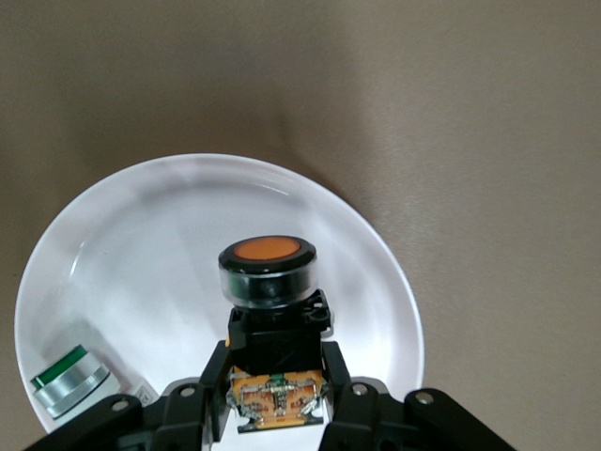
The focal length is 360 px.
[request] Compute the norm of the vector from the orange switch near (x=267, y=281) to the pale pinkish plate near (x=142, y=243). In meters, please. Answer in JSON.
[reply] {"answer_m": 0.080}
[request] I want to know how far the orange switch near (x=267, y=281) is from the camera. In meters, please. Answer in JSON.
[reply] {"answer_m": 0.120}
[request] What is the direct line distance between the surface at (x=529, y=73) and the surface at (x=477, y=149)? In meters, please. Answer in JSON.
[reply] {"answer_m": 0.037}
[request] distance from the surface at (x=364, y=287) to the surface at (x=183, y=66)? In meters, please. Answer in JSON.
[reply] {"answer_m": 0.126}
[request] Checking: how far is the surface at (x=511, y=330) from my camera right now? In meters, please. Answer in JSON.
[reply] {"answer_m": 0.175}
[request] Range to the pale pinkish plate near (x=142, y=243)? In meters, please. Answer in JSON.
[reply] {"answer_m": 0.169}
